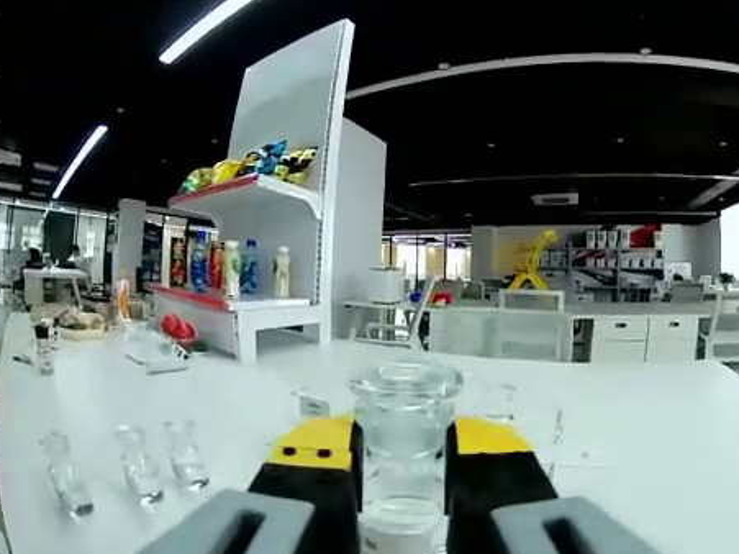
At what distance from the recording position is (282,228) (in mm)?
1255

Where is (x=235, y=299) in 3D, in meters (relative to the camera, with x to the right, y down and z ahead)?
(-0.402, 0.070, 0.979)

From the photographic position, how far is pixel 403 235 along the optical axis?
5280 mm

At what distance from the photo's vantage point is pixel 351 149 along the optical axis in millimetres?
3367

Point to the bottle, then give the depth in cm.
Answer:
(403, 487), 10.3 cm

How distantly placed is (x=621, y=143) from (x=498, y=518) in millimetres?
4575

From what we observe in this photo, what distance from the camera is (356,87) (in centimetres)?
298.8

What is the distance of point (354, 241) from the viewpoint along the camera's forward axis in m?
3.422

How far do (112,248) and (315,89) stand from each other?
7.779 m

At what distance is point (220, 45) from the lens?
231.4 centimetres

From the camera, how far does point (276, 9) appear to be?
6.469ft

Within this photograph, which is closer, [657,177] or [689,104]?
[689,104]

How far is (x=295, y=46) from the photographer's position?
1.334 metres

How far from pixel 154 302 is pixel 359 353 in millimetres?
907

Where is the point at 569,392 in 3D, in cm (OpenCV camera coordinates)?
(44.4, 27.4, 66.1)

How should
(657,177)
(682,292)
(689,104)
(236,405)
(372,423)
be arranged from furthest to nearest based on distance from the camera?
(657,177) > (682,292) > (689,104) > (236,405) > (372,423)

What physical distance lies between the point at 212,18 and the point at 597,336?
3.246 meters

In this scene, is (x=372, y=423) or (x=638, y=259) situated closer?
(x=372, y=423)
